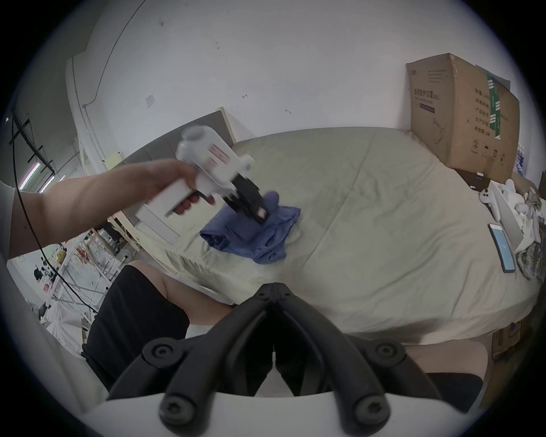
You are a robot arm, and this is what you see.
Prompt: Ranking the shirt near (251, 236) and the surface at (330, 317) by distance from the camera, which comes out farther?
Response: shirt near (251, 236)

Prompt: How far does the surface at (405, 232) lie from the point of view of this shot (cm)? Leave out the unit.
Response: 27.8

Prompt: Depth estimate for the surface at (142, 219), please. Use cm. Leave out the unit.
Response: 19.6

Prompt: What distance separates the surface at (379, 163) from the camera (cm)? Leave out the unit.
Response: 50.1

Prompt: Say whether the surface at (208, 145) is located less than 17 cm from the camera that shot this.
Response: no

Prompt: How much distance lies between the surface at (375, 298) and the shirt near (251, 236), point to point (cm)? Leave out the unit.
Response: 27.5

